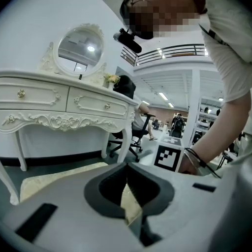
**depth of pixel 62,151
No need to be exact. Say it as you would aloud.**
Sixty-three centimetres.

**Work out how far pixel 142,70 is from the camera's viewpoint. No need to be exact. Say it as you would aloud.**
Two hundred sixty-one centimetres.

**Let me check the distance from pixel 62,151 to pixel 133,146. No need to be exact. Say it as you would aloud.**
One hundred four centimetres.

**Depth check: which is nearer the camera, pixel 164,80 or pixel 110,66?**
Pixel 110,66.

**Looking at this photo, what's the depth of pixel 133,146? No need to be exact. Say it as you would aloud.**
One hundred twenty-nine centimetres.

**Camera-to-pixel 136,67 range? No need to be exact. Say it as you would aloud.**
Two hundred seventy-three centimetres.

